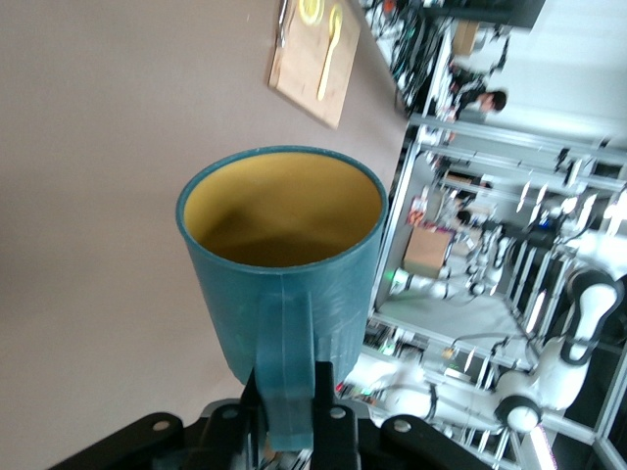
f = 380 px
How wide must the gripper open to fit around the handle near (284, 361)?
1.7 cm
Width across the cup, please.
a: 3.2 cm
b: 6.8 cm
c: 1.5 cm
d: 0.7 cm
b
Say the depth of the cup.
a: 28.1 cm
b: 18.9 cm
b
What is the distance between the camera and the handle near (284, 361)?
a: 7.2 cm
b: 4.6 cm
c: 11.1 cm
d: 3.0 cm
c
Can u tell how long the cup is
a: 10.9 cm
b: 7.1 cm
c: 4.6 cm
a
